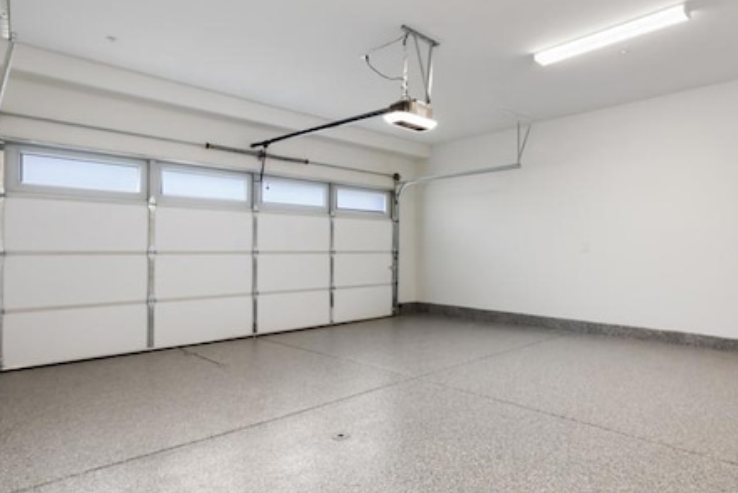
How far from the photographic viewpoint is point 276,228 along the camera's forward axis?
6668 mm

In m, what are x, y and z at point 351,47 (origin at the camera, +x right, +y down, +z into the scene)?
(-0.13, -1.84, 4.24)

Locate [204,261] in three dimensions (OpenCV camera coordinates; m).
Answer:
(-2.01, 0.19, 6.06)

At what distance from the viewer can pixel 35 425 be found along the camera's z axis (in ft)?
10.9

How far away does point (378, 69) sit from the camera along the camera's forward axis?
4.70 meters

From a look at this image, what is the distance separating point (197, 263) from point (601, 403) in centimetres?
484

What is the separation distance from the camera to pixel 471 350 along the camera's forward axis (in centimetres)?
514

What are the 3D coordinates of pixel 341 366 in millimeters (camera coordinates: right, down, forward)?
(-241, 1197, 4612)

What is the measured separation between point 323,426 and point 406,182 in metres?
5.51

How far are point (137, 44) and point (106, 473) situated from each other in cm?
368

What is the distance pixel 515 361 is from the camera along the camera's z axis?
451cm

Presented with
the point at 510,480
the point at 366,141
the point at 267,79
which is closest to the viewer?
the point at 510,480

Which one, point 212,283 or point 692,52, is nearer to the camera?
point 692,52

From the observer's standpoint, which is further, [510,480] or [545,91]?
[545,91]

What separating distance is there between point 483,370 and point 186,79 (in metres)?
4.48

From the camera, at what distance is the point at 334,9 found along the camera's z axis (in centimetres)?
358

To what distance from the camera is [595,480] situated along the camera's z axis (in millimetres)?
2111

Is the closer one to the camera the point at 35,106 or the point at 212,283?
the point at 35,106

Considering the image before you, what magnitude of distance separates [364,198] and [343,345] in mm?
2966

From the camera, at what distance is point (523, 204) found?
21.9ft

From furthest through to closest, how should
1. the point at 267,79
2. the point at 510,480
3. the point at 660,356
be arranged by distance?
the point at 267,79, the point at 660,356, the point at 510,480

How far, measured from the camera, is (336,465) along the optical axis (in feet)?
8.12

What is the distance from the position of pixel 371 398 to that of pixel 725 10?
4.08m
